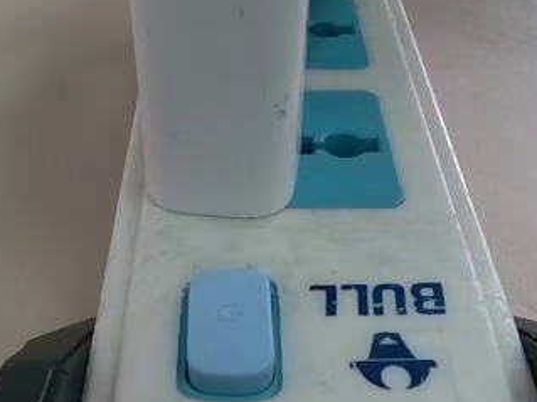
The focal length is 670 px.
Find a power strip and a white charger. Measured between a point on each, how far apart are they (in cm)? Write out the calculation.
Power strip: pixel (433, 308), depth ≈ 9.1 cm
White charger: pixel (212, 46), depth ≈ 8.5 cm
Gap across the image ≈ 4.6 cm
Depth gap = 9.1 − 8.5 = 0.6 cm
Straight-line distance = √(gap across the image² + depth gap²) = √(4.6² + 0.6²) = 4.6 cm
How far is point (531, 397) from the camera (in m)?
0.082
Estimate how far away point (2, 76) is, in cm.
18.2
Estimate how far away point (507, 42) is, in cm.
20.7
